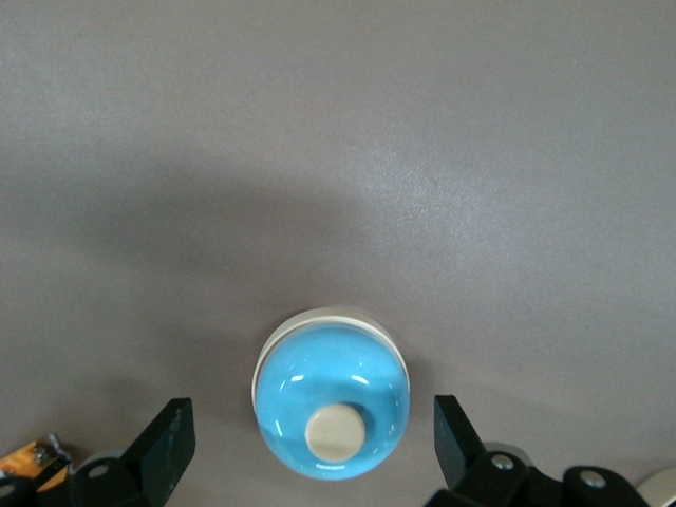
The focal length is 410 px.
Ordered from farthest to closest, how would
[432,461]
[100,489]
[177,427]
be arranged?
[432,461] > [177,427] > [100,489]

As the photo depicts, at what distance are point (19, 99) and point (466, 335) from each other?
0.204 metres

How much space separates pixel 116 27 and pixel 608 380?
25.2 centimetres

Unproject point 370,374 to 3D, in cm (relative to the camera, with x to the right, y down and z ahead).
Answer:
(1.1, 4.2, 14.5)

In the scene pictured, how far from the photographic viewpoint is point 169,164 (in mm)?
163

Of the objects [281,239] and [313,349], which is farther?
[281,239]

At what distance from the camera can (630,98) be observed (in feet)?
0.547

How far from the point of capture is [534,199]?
0.170 m

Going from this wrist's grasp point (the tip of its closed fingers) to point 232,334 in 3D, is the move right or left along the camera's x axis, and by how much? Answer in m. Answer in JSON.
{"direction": "left", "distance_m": 0.034}

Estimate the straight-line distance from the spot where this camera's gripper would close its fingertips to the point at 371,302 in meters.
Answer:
0.047

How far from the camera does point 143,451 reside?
4.50 inches

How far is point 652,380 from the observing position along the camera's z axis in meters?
0.181

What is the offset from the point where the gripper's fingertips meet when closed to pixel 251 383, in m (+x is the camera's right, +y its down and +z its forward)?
(-0.027, -0.005, 0.011)

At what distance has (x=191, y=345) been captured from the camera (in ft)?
0.562

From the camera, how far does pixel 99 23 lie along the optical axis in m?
0.156

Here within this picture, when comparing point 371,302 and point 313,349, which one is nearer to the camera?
point 313,349

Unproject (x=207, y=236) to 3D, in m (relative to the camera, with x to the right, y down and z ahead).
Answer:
(-0.054, -0.008, 0.166)

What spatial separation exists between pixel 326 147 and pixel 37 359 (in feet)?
0.490

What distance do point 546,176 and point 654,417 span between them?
0.121 meters

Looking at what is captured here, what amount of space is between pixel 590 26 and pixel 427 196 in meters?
0.094

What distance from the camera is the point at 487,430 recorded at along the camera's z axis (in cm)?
18.1

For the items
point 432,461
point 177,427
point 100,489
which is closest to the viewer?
point 100,489

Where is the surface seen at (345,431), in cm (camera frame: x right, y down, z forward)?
(0.2, 6.0, 13.8)

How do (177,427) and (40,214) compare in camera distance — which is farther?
(40,214)

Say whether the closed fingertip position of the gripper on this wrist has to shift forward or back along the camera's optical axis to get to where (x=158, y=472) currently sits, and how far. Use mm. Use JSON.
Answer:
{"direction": "back", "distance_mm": 43}

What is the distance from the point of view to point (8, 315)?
16.7cm

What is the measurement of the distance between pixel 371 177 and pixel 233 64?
0.229 ft
